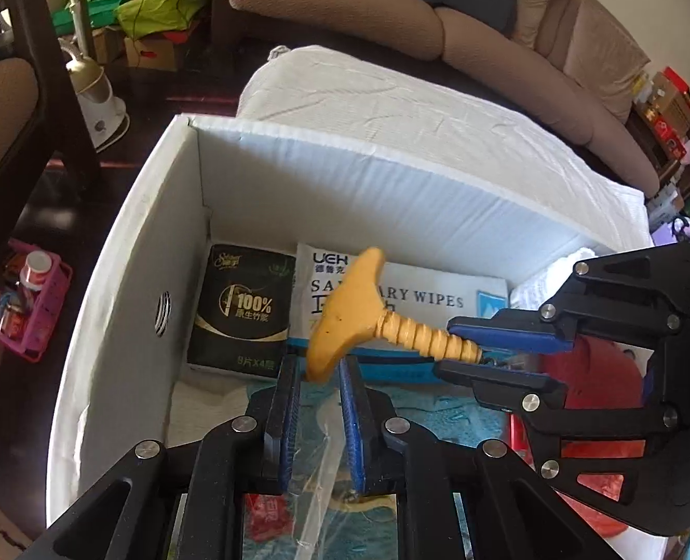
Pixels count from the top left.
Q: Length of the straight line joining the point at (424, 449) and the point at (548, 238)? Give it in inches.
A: 6.9
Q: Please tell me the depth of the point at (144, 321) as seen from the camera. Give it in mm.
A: 104
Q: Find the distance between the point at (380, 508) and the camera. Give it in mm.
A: 148
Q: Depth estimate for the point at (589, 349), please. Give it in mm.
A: 184
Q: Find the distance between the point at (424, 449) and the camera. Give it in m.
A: 0.075
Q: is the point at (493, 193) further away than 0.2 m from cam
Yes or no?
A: No
